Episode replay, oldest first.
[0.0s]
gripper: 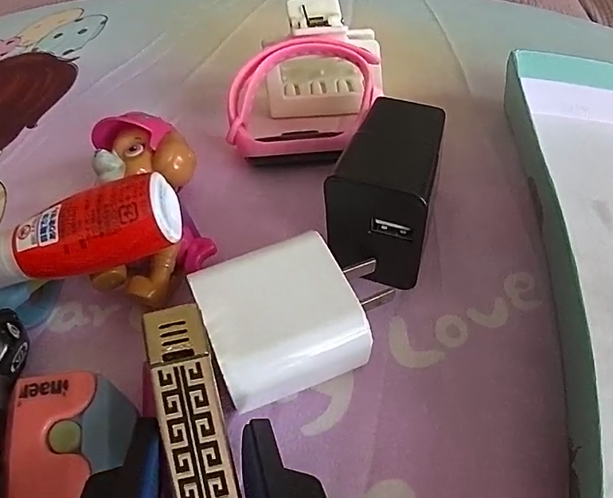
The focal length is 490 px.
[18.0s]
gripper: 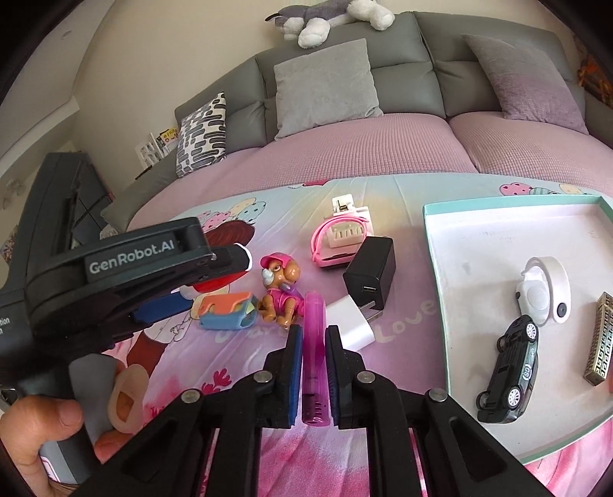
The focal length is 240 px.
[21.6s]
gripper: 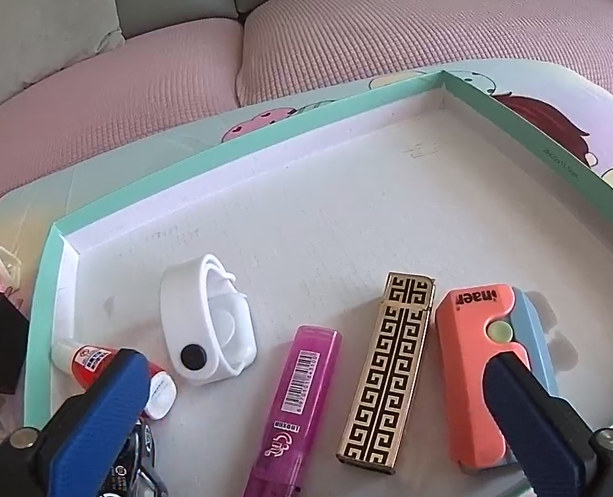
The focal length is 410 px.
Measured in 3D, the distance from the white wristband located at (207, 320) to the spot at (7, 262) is 24.3 cm.
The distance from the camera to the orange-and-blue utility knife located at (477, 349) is 13.2 cm.
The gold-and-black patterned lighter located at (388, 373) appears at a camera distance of 13.9 cm.
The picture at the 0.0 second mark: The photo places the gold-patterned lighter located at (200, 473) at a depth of 10.0 cm.
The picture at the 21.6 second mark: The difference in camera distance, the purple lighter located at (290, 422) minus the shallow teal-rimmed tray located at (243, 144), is -10.5 cm.
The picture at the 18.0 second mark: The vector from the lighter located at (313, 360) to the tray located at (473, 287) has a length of 14.8 cm.
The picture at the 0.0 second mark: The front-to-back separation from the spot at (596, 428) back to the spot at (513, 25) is 16.7 cm.
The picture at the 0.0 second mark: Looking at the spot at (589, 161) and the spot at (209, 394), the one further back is the spot at (589, 161).
